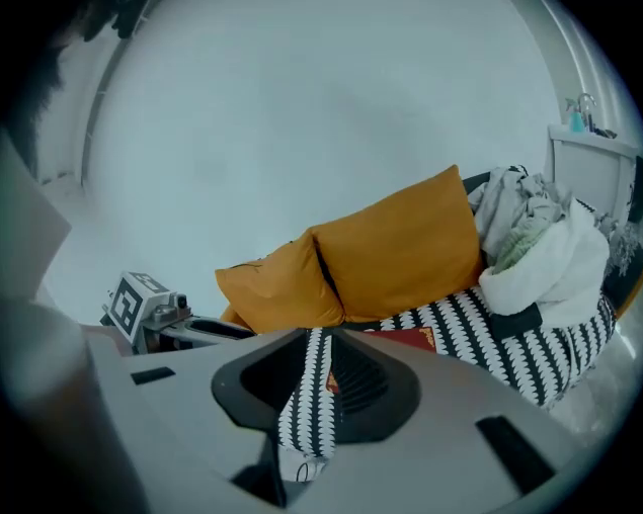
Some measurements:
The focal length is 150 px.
**Tell me how far into the scene the spot at (264, 208) sits, measured from the camera. (in centimetres) Round it. Write numbers in words.**
fifty-nine centimetres

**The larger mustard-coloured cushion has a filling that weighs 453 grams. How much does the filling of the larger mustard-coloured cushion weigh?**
The filling of the larger mustard-coloured cushion weighs 453 grams.

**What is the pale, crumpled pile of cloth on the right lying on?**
A black-and-white patterned surface

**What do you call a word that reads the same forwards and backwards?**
A palindrome

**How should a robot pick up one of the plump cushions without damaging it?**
Grip it gently by a corner or edge and lift slowly so the fabric isn't pulled or torn.

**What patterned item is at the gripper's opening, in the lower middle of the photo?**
A black-and-white patterned fabric strip

**Which one is less deep in the scene, the spot @ (408, 340) or the spot at (187, 272)?**
the spot @ (408, 340)

